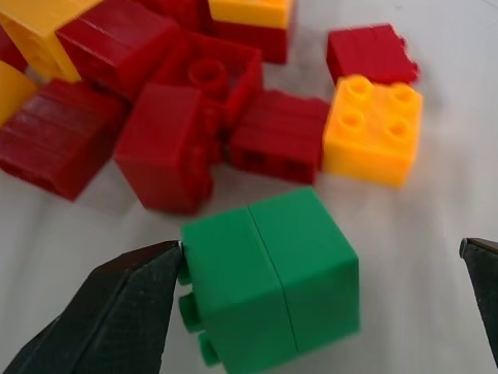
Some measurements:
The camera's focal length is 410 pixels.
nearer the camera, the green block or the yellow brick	The green block.
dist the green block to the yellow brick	3 in.
